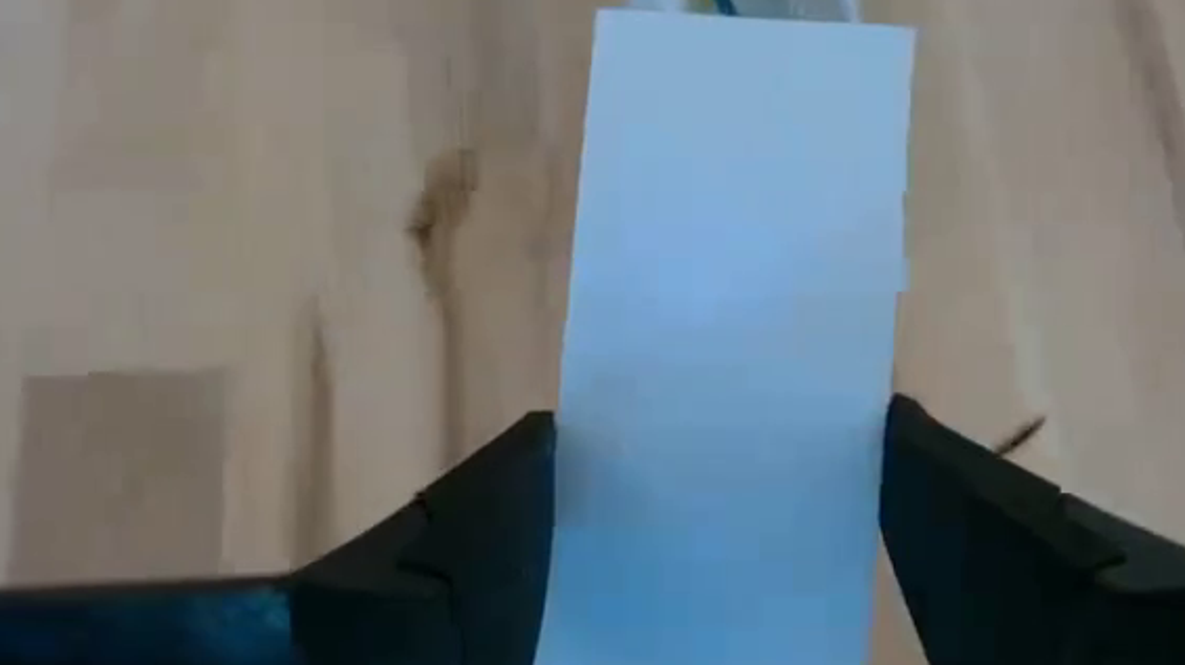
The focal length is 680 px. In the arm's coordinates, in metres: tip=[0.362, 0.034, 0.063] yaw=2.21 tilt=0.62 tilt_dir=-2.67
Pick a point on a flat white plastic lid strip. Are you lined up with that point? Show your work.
Flat white plastic lid strip: pixel (733, 313)
Spot straight below the gripper: (721, 450)
Offset right in the image ≈ -0.002 m
Offset up in the image ≈ 0.018 m
Image right, in the arm's axes = (cos(yaw), sin(yaw)) = (cos(2.21), sin(2.21)) = (-0.597, 0.803)
Image up, in the arm's axes = (-sin(yaw), cos(yaw)) = (-0.803, -0.597)
Move = offset right × image right + offset up × image up = -0.002 × (-0.597, 0.803) + 0.018 × (-0.803, -0.597) = (-0.013, -0.012) m
Target = tip + move = (0.362, 0.034) + (-0.013, -0.012) = (0.349, 0.022) m
Length of the move = √((-0.013)² + (-0.012)²) = 0.018 m
Lined up (within 0.02 m)? 0.018 < 0.02, so yes
